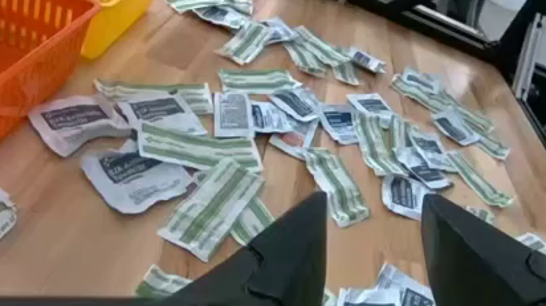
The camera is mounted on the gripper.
If the gripper moves 30 centimeters straight forward, do its fingertips undershoot the position level with the green-striped adhesive bandage packet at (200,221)? True or false? False
Looking at this wrist camera image, in which direction, left or right, would the green-striped adhesive bandage packet have to be shifted to sit in line with the gripper? Right
